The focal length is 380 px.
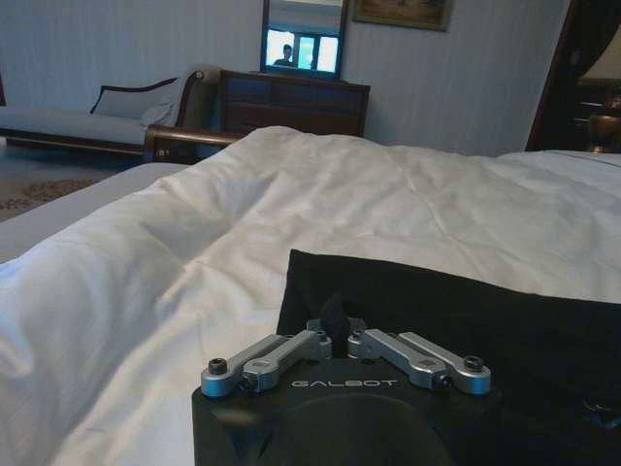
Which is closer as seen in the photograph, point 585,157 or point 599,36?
point 585,157

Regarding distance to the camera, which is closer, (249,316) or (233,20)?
(249,316)

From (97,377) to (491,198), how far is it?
2.637 ft

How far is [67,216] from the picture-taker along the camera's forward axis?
0.940 meters

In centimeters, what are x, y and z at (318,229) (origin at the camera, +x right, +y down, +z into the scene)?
(0.9, -1.2, 54.4)

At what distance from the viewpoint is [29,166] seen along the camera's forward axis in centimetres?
296.5

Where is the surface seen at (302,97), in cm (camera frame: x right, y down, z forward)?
(-7.7, -108.6, 295.8)

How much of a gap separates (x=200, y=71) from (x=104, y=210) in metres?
2.619

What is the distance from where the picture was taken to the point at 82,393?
23.4cm

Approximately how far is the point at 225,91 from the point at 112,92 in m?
1.178

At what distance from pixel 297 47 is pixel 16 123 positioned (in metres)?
2.261

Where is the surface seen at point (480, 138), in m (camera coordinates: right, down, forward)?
(1.551, -0.918, 3.510)

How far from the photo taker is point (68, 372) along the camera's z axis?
234 millimetres

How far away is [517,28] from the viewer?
10.500 ft

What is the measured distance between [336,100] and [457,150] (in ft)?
4.327

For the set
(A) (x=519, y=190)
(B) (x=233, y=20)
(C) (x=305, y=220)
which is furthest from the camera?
(B) (x=233, y=20)

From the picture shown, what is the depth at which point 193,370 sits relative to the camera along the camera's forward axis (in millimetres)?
272

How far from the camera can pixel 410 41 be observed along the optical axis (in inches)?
128.05

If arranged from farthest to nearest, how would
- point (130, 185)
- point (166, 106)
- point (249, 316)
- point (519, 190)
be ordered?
point (166, 106)
point (130, 185)
point (519, 190)
point (249, 316)

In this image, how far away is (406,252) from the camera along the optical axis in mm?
475

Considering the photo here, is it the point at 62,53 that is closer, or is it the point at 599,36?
the point at 599,36

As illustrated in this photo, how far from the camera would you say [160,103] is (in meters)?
2.979
